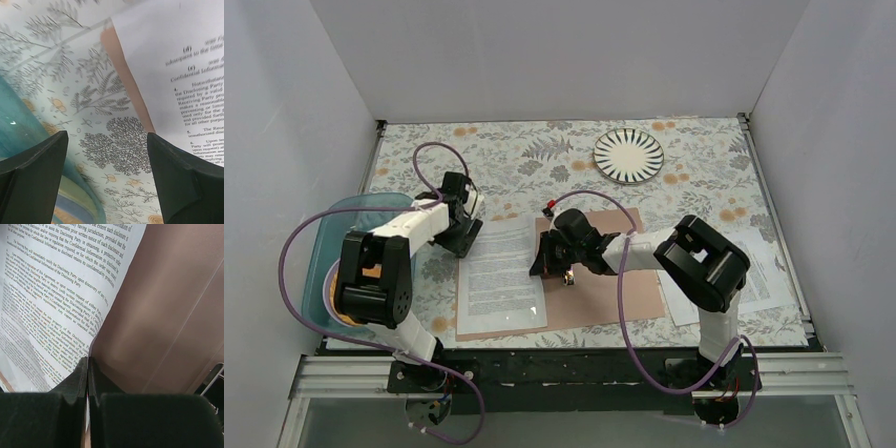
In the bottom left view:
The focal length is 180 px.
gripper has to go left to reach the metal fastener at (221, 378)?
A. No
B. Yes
A
